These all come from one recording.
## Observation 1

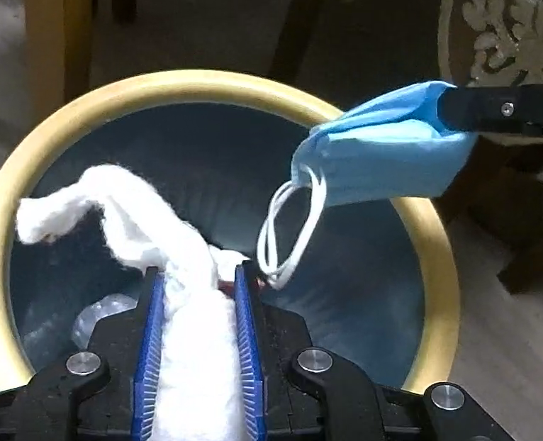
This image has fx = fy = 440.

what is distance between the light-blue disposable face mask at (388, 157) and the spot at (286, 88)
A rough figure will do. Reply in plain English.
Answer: approx 134 mm
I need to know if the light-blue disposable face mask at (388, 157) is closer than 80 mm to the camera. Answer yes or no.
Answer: no
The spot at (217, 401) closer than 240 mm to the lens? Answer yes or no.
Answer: yes
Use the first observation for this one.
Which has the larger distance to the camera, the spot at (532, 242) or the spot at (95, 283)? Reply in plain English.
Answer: Looks like the spot at (532, 242).
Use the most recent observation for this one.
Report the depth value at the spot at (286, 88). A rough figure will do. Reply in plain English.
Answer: The depth is 284 mm.
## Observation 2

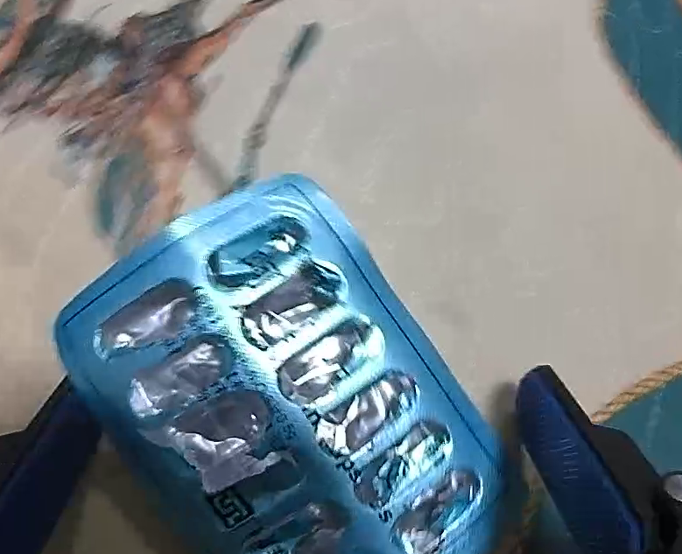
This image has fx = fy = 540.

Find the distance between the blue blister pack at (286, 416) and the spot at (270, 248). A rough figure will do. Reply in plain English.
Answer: 34 mm or so.
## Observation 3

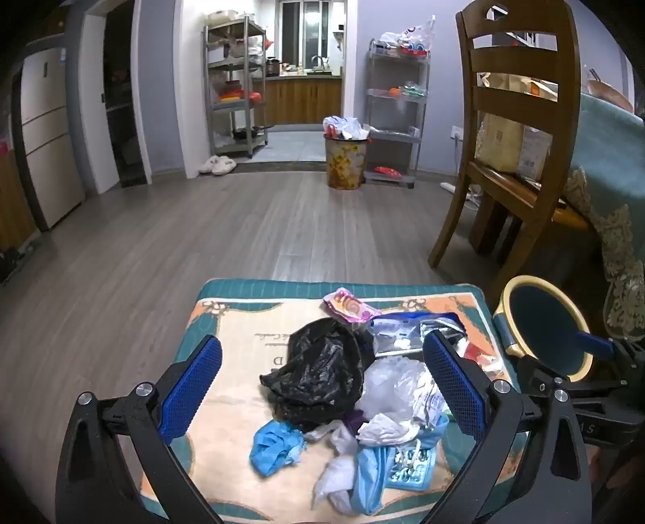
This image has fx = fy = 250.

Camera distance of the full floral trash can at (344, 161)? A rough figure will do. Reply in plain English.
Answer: Around 1202 mm.
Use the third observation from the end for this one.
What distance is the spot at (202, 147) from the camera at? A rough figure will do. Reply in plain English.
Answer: That's 307 mm.
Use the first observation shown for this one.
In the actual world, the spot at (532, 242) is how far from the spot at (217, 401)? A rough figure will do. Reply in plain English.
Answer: The distance is about 655 mm.
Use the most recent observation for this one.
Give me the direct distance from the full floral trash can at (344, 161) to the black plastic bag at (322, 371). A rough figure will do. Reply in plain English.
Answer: About 1162 mm apart.
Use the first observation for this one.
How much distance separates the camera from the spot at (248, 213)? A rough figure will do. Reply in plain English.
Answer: It's 375 mm away.
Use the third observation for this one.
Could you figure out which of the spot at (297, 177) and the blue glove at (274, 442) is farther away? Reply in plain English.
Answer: The spot at (297, 177) lies farther out.
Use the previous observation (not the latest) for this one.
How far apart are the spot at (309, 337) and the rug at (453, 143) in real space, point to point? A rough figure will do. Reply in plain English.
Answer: I get 78 mm.
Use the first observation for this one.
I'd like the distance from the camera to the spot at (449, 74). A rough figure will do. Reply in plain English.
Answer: The depth is 301 mm.
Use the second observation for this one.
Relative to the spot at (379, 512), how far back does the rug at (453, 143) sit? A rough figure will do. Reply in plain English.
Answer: 48 mm behind.
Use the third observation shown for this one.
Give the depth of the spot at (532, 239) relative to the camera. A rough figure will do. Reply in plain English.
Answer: Somewhere near 379 mm.
